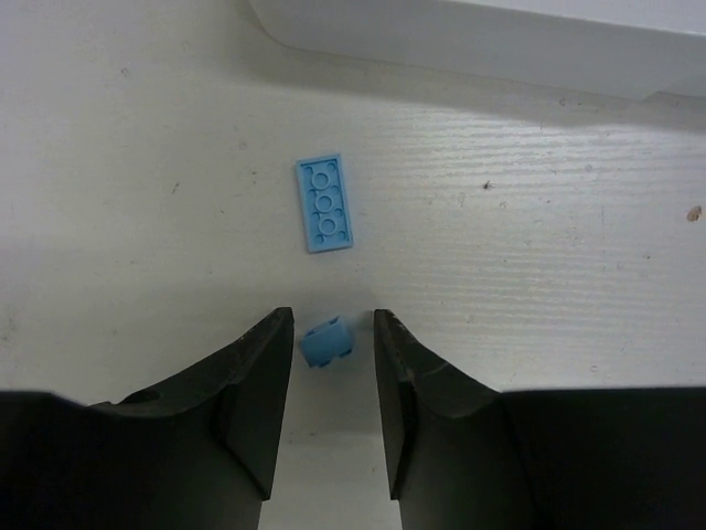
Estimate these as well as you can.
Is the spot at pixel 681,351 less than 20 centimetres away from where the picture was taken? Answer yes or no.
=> yes
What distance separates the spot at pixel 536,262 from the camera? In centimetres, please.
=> about 14.8 centimetres
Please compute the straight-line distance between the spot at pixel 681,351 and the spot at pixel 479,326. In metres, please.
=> about 0.070 metres
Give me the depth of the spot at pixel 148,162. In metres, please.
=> about 0.153 metres
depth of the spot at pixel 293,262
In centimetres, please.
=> about 15.2 centimetres
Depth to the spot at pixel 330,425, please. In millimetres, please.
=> about 155 millimetres
